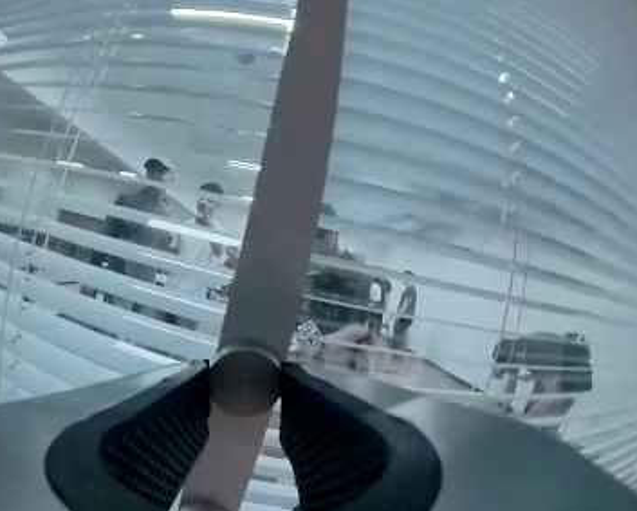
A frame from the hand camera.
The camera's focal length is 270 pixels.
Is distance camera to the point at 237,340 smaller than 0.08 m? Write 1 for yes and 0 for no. 0
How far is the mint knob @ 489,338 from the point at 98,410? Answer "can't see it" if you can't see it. can't see it
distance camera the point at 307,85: 0.111 m.
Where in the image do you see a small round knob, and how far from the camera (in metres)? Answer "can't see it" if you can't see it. 244,385, 0.102 m
